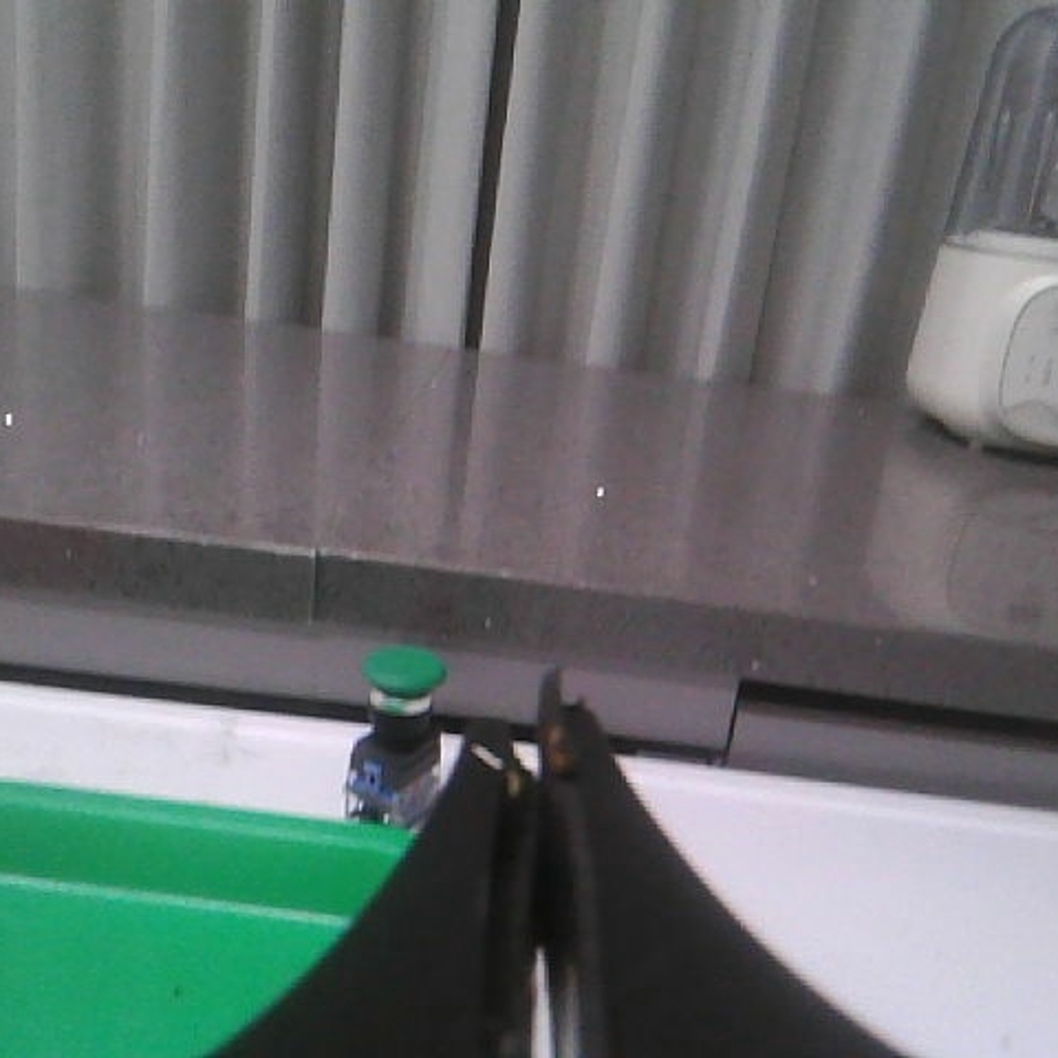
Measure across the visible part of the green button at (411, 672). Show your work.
Actual size ≈ 3.6 cm
Endpoints: (364, 672), (446, 672)
Apparent size = 446 - 364 = 82 px
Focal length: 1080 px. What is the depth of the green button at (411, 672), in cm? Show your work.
Depth = focal length * actual size / apparent size = 1080 * 3.6 / 82 = 47.4 cm
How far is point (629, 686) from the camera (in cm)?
57.8
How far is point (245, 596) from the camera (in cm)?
55.2
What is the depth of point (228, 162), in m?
1.140
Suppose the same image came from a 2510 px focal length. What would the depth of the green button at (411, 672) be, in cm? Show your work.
Depth = focal length * actual size / apparent size = 2510 * 3.6 / 82 = 110.2 cm
